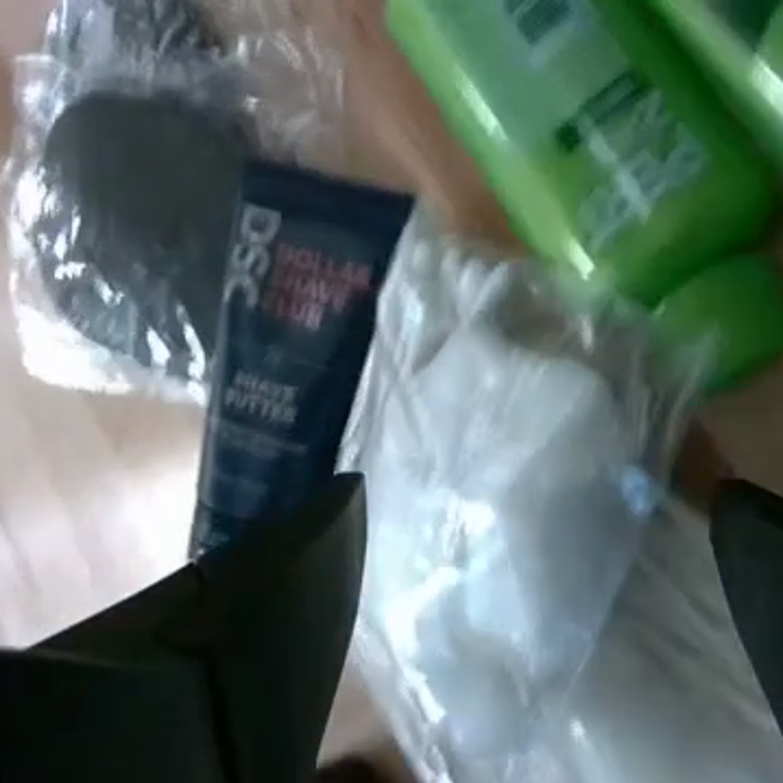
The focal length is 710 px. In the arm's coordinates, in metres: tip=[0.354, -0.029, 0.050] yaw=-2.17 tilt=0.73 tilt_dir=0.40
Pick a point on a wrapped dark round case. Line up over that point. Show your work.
Wrapped dark round case: pixel (121, 164)
Spot straight below the gripper: (562, 518)
Gap right in the picture ≈ -0.135 m
Gap up in the picture ≈ 0.087 m
Picture right, in the arm's axes = (cos(yaw), sin(yaw)) = (cos(-2.17), sin(-2.17)) = (-0.564, -0.826)
Picture up, in the arm's axes = (-sin(yaw), cos(yaw)) = (0.826, -0.564)
Move = gap right × picture right + gap up × picture up = -0.135 × (-0.564, -0.826) + 0.087 × (0.826, -0.564) = (0.148, 0.062) m
Target = tip + move = (0.354, -0.029) + (0.148, 0.062) = (0.502, 0.033) m
Length of the move = √(0.148² + 0.062²) = 0.160 m
Lined up before moving (within 0.02 m)? 0.160 ≥ 0.02, so no
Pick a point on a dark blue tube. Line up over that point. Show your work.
Dark blue tube: pixel (282, 328)
Spot straight below the gripper: (562, 518)
Gap right in the picture ≈ -0.081 m
Gap up in the picture ≈ 0.038 m
Picture right, in the arm's axes = (cos(yaw), sin(yaw)) = (cos(-2.17), sin(-2.17)) = (-0.564, -0.826)
Picture up, in the arm's axes = (-sin(yaw), cos(yaw)) = (0.826, -0.564)
Move = gap right × picture right + gap up × picture up = -0.081 × (-0.564, -0.826) + 0.038 × (0.826, -0.564) = (0.077, 0.045) m
Target = tip + move = (0.354, -0.029) + (0.077, 0.045) = (0.431, 0.016) m
Length of the move = √(0.077² + 0.045²) = 0.089 m
Lined up before moving (within 0.02 m)? 0.089 ≥ 0.02, so no
